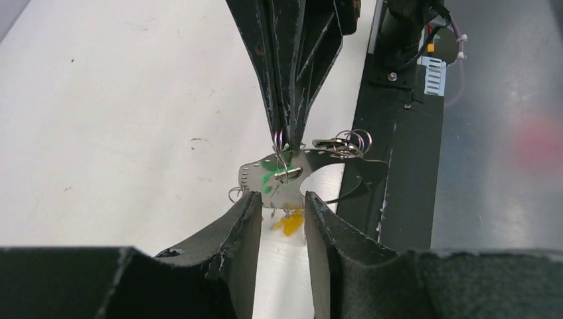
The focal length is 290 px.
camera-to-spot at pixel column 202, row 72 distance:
49.4 centimeters
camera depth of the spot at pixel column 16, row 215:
44.0 centimeters
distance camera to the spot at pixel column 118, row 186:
43.9 centimeters
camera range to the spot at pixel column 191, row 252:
7.3 centimeters
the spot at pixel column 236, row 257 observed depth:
7.3 centimeters
